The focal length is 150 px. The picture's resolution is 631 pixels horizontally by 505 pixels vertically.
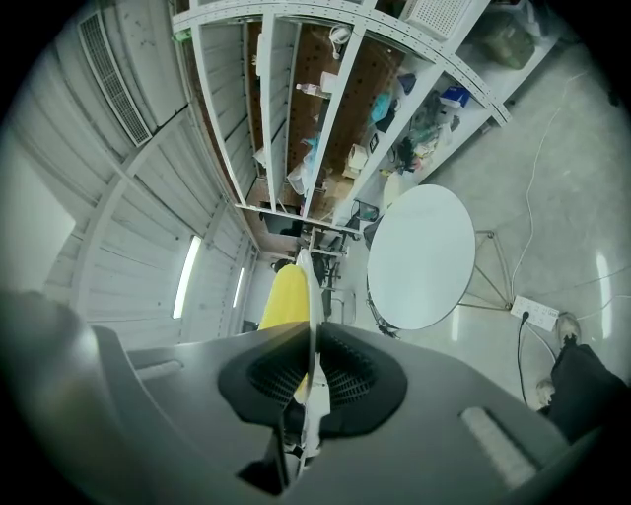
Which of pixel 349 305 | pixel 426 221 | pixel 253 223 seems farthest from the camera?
pixel 253 223

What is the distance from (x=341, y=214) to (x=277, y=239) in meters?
3.140

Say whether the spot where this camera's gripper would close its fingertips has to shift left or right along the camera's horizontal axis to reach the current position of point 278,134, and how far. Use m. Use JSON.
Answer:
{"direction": "left", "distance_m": 0.353}

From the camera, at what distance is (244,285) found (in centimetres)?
432.2

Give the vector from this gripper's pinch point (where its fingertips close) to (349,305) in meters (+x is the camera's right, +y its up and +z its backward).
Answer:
(0.497, -0.793, -2.105)

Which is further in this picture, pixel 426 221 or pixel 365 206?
pixel 365 206

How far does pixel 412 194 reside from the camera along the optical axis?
46.1cm

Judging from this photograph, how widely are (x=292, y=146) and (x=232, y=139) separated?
2.350 ft

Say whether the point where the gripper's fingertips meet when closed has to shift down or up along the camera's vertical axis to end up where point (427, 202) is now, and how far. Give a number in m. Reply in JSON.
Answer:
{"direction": "up", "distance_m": 0.202}

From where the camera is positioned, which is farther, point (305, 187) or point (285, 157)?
point (285, 157)

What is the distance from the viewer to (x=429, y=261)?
1.176ft

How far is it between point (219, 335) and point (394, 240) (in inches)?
198.90

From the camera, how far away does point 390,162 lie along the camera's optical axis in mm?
1325

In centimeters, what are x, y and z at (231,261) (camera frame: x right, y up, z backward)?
(-244.3, -31.0, -384.9)

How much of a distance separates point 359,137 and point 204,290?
3.821 meters

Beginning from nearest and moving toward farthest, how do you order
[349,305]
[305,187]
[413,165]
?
[413,165]
[305,187]
[349,305]

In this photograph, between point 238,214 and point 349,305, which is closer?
point 349,305

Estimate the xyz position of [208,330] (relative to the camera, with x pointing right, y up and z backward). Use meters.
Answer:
(-2.740, -2.007, -2.976)

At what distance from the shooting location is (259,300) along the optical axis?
440.7 centimetres

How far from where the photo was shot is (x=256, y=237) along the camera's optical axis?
4569 millimetres

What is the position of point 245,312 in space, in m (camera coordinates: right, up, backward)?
(-2.241, -1.887, -4.128)

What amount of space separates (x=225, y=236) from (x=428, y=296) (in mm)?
3977

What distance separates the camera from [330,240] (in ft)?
12.222

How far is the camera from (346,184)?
1.327 meters

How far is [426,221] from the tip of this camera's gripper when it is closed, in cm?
46.1

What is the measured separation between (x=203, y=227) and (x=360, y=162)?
9.309 ft

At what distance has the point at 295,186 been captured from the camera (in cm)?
148.7
